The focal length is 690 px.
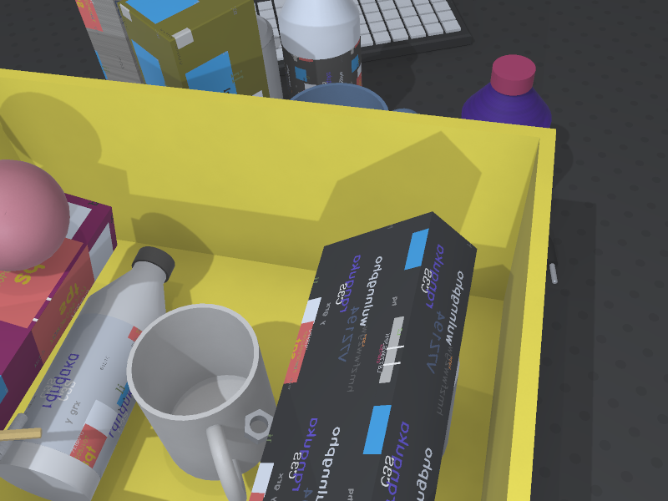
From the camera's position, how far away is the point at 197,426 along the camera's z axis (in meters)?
0.396

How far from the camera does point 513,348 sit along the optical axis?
358 mm

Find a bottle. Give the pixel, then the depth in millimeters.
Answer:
(88, 387), 443 millimeters

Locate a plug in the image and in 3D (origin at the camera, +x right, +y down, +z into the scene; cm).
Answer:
[552,260], at (17.2, 0.8, 54.8)

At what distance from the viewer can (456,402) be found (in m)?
0.484

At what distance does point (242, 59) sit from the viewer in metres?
0.488

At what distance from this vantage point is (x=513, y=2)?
0.791 m

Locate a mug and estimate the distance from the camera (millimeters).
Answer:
(199, 380), 500 millimeters

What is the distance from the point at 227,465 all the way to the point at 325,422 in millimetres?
91

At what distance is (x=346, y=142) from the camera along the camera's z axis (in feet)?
1.460

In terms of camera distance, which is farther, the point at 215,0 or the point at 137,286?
the point at 137,286

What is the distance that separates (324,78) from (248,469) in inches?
12.38

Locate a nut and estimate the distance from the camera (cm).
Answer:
(257, 417), 40.3 cm

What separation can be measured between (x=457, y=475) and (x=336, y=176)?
213 mm

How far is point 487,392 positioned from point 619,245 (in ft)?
0.589

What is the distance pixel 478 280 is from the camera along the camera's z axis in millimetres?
522

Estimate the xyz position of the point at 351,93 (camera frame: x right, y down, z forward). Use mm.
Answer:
(14, -125, 551)

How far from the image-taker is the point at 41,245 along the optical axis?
404 millimetres

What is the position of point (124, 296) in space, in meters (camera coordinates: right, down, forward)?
(-0.146, 0.032, 0.484)

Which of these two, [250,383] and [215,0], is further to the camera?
[215,0]
